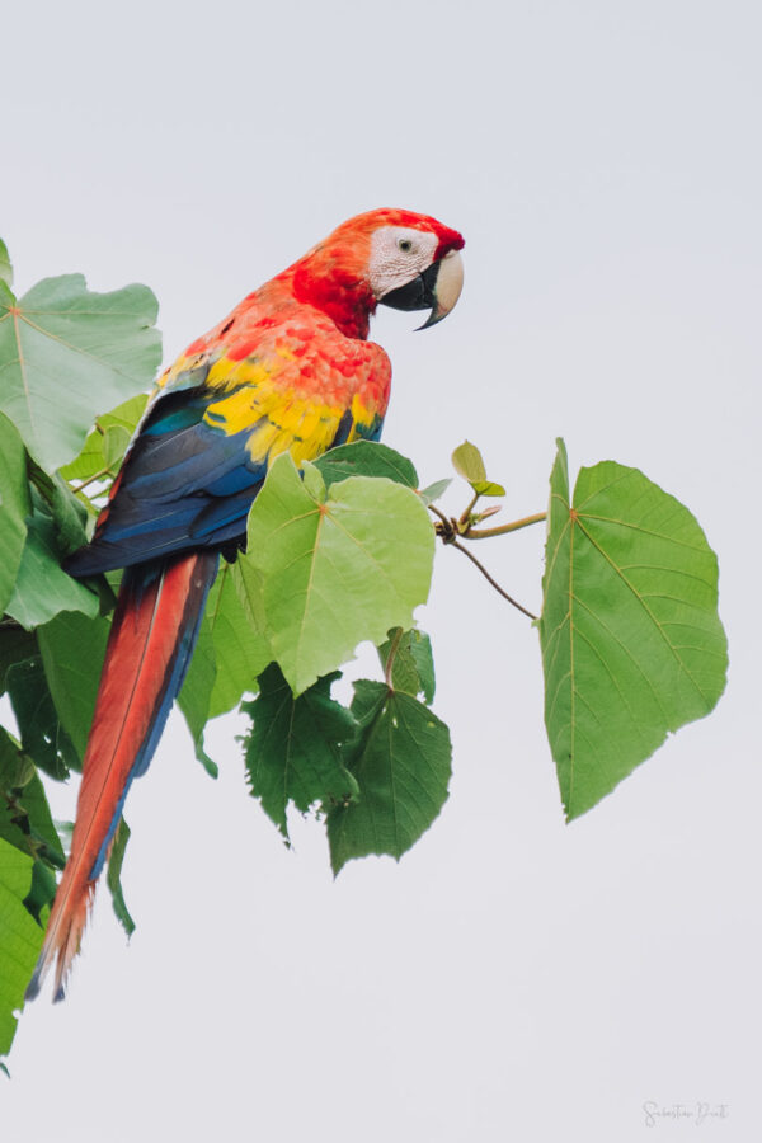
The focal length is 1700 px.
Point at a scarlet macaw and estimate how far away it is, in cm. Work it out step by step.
Position in the image: (217, 483)
Edge pixels: (27, 997), (382, 210)
Size in the image = √((382 - 27)² + (997 - 210)²) = 863 px
Physical size ≈ 84.9 cm
Depth = focal length · physical size / size in the image = 1700 · 84.9 / 863 = 167.2 cm
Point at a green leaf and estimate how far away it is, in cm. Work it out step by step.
Position in the image: (622, 626)
Edge pixels: (594, 804), (630, 469)
Size in the image = √((630 - 594)² + (804 - 469)²) = 337 px
Physical size ≈ 30.3 cm
Depth = focal length · physical size / size in the image = 1700 · 30.3 / 337 = 152.8 cm
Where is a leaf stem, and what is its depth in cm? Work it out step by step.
Position in the image: (493, 581)
Edge pixels: (451, 540), (535, 619)
Size in the image = √((535 - 451)² + (619 - 540)²) = 115 px
Physical size ≈ 10.2 cm
Depth = focal length · physical size / size in the image = 1700 · 10.2 / 115 = 150.8 cm
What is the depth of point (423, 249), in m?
2.050
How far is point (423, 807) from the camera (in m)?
1.632
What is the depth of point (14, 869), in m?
1.450
